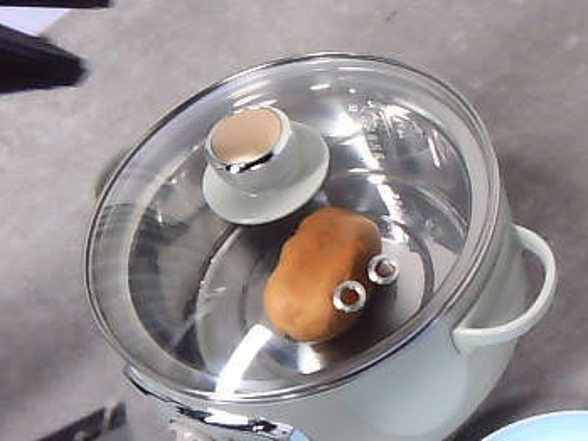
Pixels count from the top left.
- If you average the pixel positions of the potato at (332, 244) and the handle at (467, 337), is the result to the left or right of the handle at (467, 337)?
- left
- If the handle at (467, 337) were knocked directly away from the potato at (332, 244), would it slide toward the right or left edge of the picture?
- right
